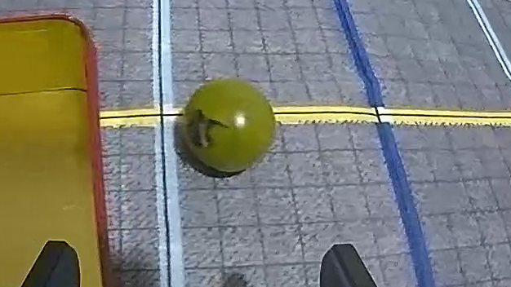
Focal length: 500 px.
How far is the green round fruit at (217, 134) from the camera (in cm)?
19.8
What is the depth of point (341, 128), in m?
0.225
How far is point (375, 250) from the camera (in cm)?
19.0
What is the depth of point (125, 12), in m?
0.260
